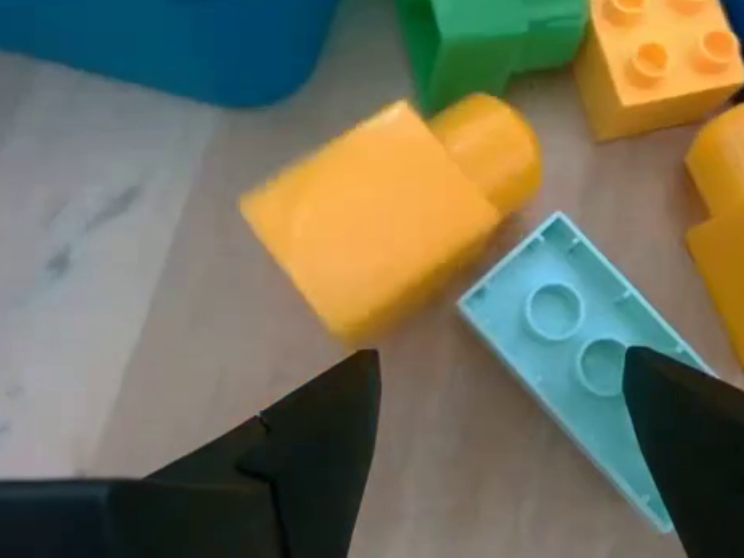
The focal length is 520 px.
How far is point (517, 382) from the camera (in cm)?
12.1
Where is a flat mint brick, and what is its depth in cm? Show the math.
Pixel: (576, 358)
Endpoints: (557, 423), (666, 323)
Size in pixels = √((666 − 557)² + (423 − 323)²) = 148 px
True size ≈ 3.2 cm
Distance from the camera = focal length × true size ÷ size in pixels = 520 × 3.2 ÷ 148 = 11.2 cm
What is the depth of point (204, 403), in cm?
11.6
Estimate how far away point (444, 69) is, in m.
0.113
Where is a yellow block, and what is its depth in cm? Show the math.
Pixel: (390, 214)
Endpoints: (291, 278), (522, 120)
Size in pixels = √((522 − 291)² + (278 − 120)²) = 280 px
True size ≈ 5.6 cm
Distance from the camera = focal length × true size ÷ size in pixels = 520 × 5.6 ÷ 280 = 10.4 cm
